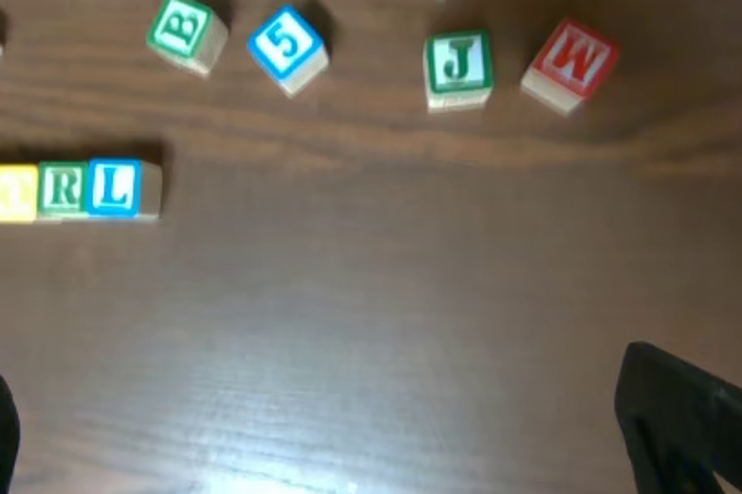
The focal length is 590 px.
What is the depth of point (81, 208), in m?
0.318
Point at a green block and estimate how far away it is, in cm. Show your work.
Location: (62, 186)
Opposite edges: (63, 163), (63, 217)
Apparent span = 217 - 163 = 54 px
True span ≈ 3.0 cm
Distance from the camera = focal length × true span / apparent span = 590 × 3.0 / 54 = 32.8 cm
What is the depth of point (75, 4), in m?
0.363
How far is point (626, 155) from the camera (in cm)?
30.1
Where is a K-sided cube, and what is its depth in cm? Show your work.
Location: (569, 70)
Opposite edges: (547, 102), (595, 33)
Apparent span = √((595 - 547)² + (102 - 33)²) = 84 px
True span ≈ 3.9 cm
Distance from the camera = focal length × true span / apparent span = 590 × 3.9 / 84 = 27.4 cm
